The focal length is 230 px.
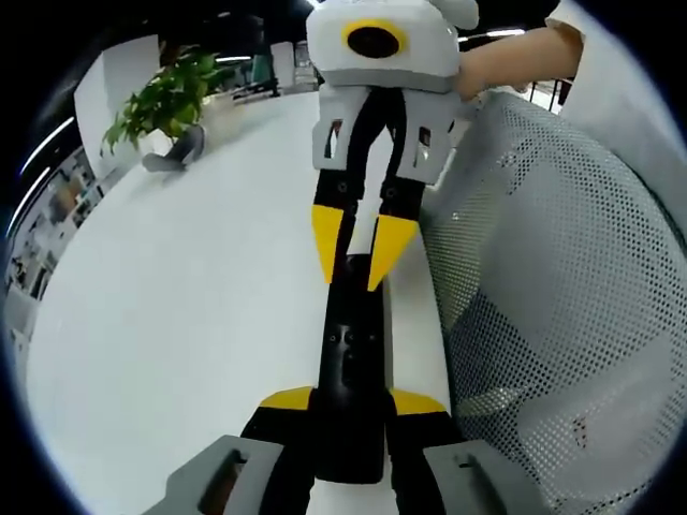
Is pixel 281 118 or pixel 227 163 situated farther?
pixel 281 118

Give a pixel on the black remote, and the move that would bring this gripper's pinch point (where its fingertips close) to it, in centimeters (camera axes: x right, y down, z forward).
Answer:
(349, 364), offset (-0.1, 0.0, -0.1)

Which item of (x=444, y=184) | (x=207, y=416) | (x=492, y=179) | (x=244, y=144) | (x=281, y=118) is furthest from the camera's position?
(x=281, y=118)

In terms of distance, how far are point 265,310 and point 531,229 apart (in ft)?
0.67

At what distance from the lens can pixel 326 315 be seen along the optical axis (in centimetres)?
14.3

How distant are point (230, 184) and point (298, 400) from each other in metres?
0.32

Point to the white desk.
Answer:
(184, 323)

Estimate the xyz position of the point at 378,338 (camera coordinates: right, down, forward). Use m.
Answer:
(0.014, 0.037, 0.132)

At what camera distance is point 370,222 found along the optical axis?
8.53 inches

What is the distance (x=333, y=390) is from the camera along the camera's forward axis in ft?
0.36

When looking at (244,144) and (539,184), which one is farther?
(244,144)

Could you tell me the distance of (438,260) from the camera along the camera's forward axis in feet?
0.65

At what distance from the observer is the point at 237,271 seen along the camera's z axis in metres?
0.18

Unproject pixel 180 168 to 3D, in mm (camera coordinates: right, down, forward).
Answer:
(-379, -234, 342)

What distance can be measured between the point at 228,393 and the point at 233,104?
24.95 inches

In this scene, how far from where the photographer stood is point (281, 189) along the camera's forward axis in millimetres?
261

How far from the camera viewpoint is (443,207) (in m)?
0.21

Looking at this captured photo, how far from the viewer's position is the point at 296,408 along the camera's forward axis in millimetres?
81

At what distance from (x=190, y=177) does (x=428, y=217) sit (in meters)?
0.43
